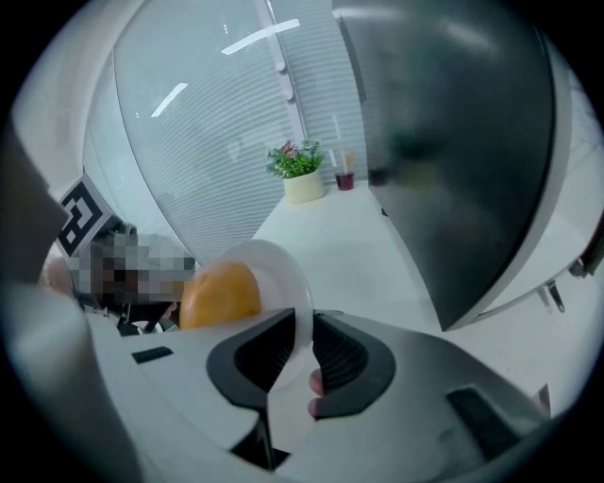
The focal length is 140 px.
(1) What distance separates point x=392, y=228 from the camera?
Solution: 9.0 inches.
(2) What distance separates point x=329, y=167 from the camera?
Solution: 18.0 inches.
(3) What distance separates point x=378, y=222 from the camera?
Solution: 9.9 inches.
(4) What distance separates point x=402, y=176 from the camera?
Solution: 5.5 inches.
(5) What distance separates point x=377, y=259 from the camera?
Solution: 7.3 inches.
